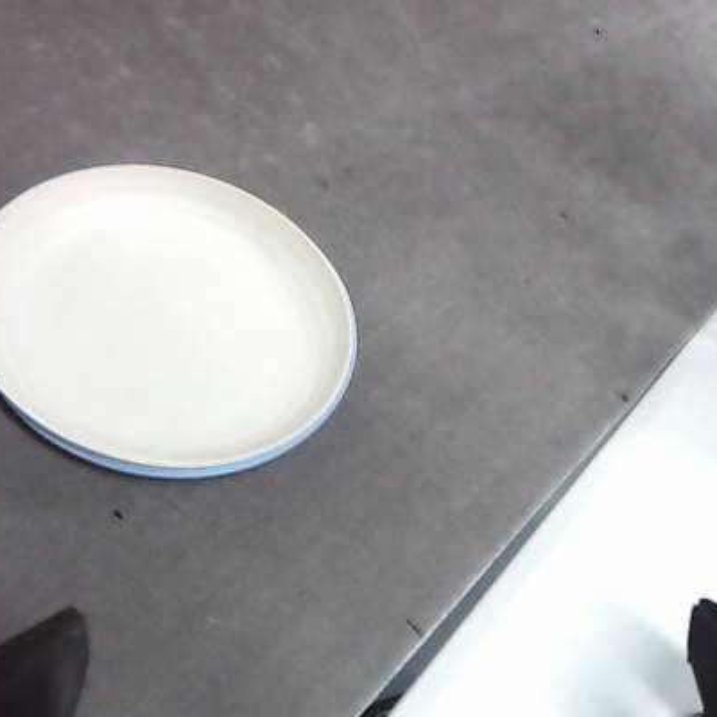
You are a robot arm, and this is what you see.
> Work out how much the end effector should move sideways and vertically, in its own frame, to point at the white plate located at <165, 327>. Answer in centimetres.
12.9 centimetres left; 3.5 centimetres down
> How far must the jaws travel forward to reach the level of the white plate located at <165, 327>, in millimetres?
Approx. 347 millimetres
